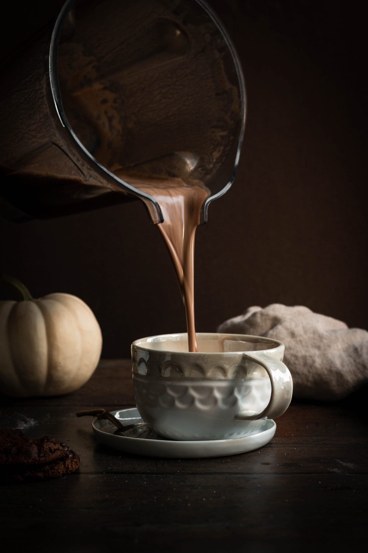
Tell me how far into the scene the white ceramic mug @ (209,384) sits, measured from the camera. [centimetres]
68.6
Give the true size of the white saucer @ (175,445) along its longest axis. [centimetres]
13.7
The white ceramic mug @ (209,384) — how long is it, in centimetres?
12.4
